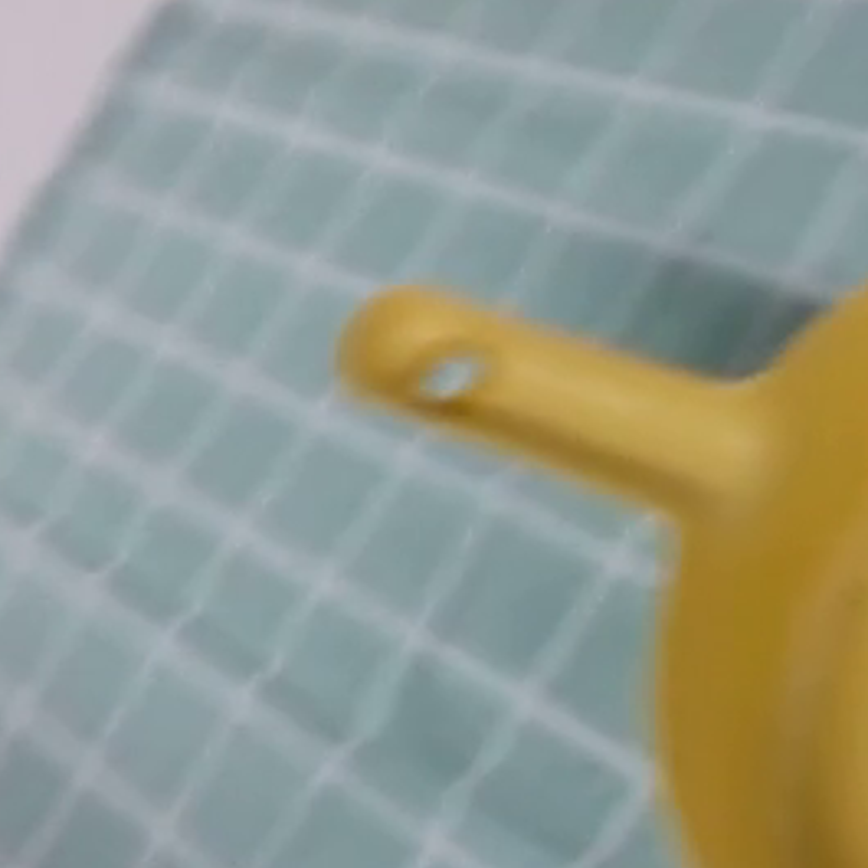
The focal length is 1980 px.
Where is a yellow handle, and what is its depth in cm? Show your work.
Position in the image: (676, 440)
Endpoints: (536, 456), (570, 340)
Apparent size = √((570 − 536)² + (456 − 340)²) = 121 px
Physical size ≈ 2.7 cm
Distance from the camera = focal length × physical size ÷ apparent size = 1980 × 2.7 ÷ 121 = 44.2 cm
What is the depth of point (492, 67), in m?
0.594
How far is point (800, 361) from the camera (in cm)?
42.7
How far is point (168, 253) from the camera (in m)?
0.662
